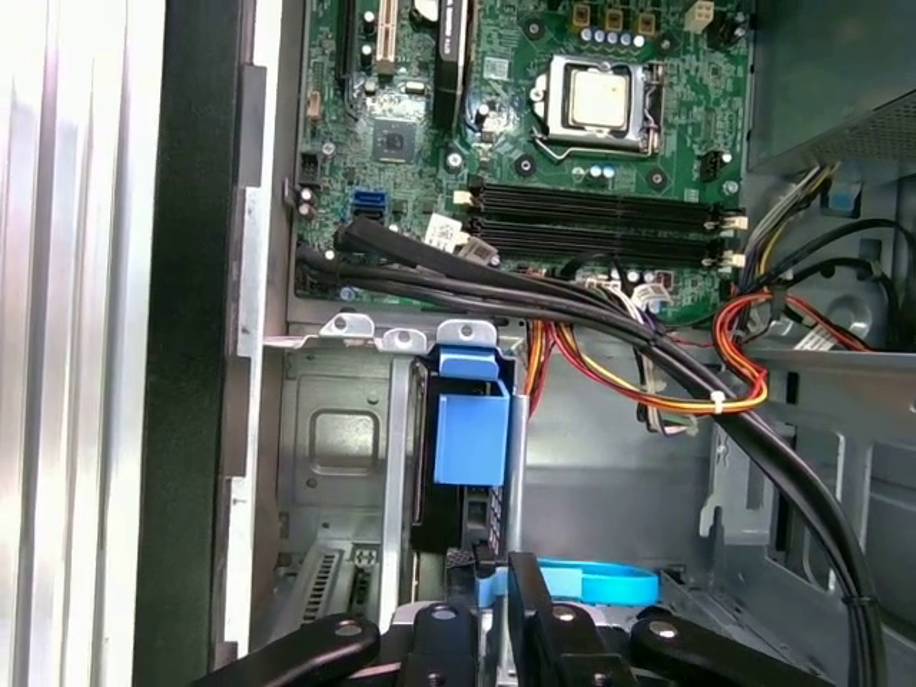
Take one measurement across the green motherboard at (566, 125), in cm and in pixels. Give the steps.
Physical size ≈ 24.7 cm
Edges: (301, 125), (744, 125)
Size in the image = 744 - 301 = 443 px
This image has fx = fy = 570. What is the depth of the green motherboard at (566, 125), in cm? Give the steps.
Distance from the camera = focal length · physical size / size in the image = 570 · 24.7 / 443 = 31.8 cm
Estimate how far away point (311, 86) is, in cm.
29.4
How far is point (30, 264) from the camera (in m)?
0.298
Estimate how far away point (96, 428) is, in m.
0.304
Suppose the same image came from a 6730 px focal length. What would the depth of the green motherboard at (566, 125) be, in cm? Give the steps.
Distance from the camera = focal length · physical size / size in the image = 6730 · 24.7 / 443 = 375.2 cm
